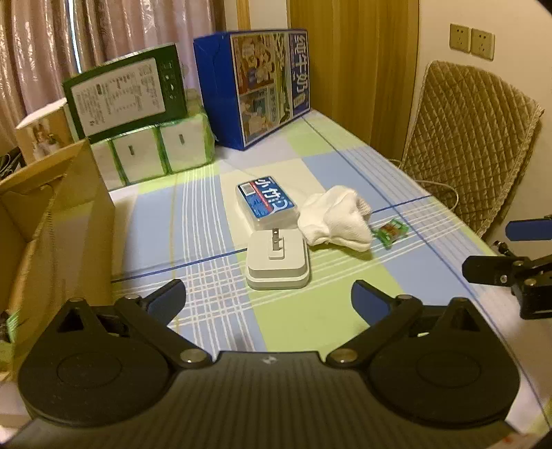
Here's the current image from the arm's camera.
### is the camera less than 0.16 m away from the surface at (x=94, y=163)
No.

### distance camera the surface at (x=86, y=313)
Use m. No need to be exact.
Roughly 0.07 m.

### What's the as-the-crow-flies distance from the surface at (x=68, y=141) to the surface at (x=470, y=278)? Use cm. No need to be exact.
Roughly 58 cm.

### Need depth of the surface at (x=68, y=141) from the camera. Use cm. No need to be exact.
Roughly 35 cm.

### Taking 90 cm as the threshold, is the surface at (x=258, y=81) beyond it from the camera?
No.

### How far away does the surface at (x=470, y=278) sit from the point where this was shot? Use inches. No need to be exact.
Roughly 5 in.

